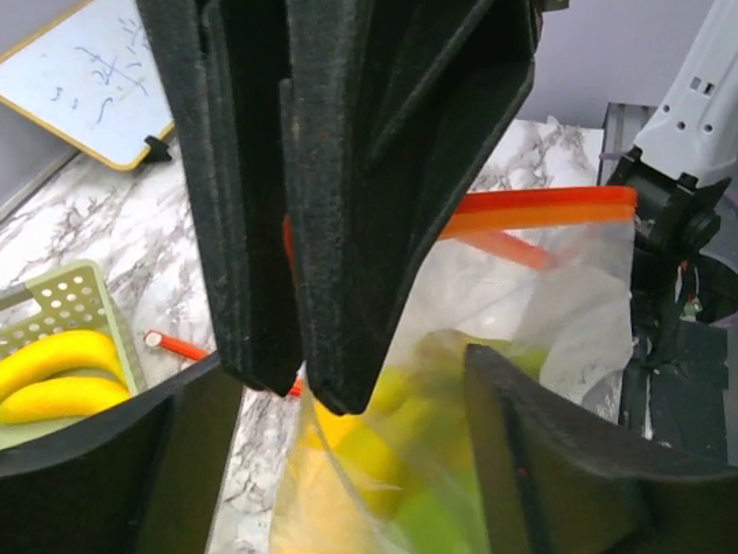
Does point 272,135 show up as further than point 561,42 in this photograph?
No

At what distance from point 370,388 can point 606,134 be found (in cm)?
70.3

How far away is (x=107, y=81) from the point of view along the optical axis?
73.8 centimetres

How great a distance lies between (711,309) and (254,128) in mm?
545

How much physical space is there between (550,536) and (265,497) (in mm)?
388

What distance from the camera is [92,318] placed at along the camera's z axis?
0.533 metres

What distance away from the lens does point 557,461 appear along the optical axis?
7.5 centimetres

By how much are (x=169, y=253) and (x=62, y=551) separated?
0.591 meters

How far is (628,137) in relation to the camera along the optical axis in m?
0.676

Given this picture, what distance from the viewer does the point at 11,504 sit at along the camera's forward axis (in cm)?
5.5

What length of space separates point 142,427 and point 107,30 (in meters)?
0.857

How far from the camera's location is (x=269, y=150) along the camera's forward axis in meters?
0.080

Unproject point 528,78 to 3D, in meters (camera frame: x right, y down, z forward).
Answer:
(0.032, -0.039, 0.106)

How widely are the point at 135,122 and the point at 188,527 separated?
0.729 meters

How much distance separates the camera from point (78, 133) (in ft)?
2.251

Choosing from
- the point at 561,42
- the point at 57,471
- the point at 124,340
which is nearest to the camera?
the point at 57,471

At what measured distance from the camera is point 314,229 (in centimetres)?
7.2

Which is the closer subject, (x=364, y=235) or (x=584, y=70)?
(x=364, y=235)

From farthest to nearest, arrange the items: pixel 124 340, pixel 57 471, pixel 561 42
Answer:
pixel 561 42
pixel 124 340
pixel 57 471

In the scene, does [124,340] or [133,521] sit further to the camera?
[124,340]

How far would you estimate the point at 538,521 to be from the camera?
84 millimetres

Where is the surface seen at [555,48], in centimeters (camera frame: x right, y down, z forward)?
(24.1, -29.4, 68.8)

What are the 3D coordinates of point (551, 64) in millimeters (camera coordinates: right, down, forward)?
(242, -280, 706)
